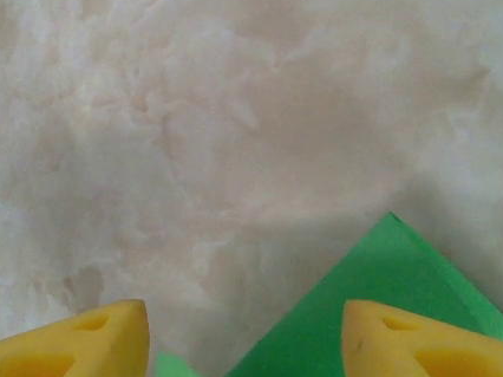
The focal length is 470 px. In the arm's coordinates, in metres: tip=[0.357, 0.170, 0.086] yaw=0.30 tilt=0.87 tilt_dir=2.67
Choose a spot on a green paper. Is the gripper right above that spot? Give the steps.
Green paper: at (391, 267)
Spot straight below the gripper: (387, 278)
Gap right in the image: about 0.002 m
Gap up in the image: about 0.003 m
Image right, in the arm's axes = (cos(yaw), sin(yaw)) = (cos(0.30), sin(0.30)) = (0.955, 0.296)
Image up, in the arm's axes = (-sin(yaw), cos(yaw)) = (-0.296, 0.955)
Move = gap right * image right + gap up * image up = 0.002 * (0.955, 0.296) + 0.003 * (-0.296, 0.955) = (0.001, 0.003) m
Target = tip + move = (0.357, 0.170) + (0.001, 0.003) = (0.358, 0.173) m
Length of the move = sqrt(0.001^2 + 0.003^2) = 0.003 m
Lined up (within 0.02 m)? 0.003 < 0.02, so yes
